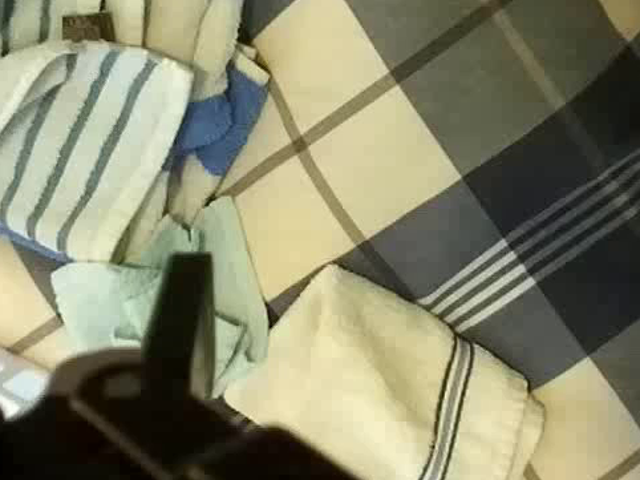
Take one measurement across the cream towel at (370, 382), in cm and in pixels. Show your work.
True size ≈ 19.8 cm
Opposite edges: (275, 327), (528, 475)
Size in the image = √((528 − 275)² + (475 − 327)²) = 293 px
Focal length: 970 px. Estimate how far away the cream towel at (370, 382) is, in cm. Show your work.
Depth = focal length × true size ÷ size in the image = 970 × 19.8 ÷ 293 = 65.5 cm
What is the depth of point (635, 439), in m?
0.657
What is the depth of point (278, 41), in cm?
65.3
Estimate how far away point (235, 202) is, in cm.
67.7
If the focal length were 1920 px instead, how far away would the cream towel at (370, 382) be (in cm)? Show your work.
Depth = focal length × true size ÷ size in the image = 1920 × 19.8 ÷ 293 = 129.7 cm
